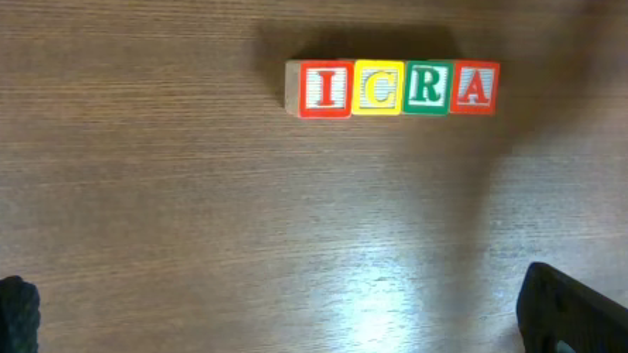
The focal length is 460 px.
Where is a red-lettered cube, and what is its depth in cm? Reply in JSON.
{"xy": [476, 85], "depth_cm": 26.6}
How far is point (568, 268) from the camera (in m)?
0.347
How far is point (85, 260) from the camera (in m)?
0.265
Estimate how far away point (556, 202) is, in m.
0.333
